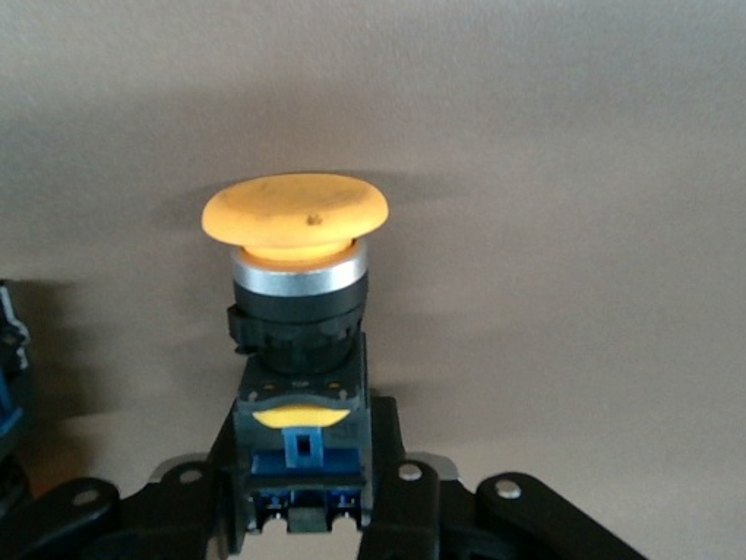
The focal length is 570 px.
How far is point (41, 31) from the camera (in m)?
0.123
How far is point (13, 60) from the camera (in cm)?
12.5
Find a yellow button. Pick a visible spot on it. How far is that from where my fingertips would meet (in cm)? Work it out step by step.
Where the fingertips would meet: at (315, 429), depth ≈ 16.4 cm
Yellow button: at (299, 217), depth ≈ 11.3 cm
Forward = object depth - fingertip depth = 11.3 - 16.4 = -5.1 cm
Right of the fingertips ≈ 0.0 cm
Down from the fingertips ≈ -6.2 cm
Distance = √(forward² + right² + down²) = √((-5.1)² + 0.0² + (-6.2)²) = 8.0 cm
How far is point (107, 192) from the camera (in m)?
0.136
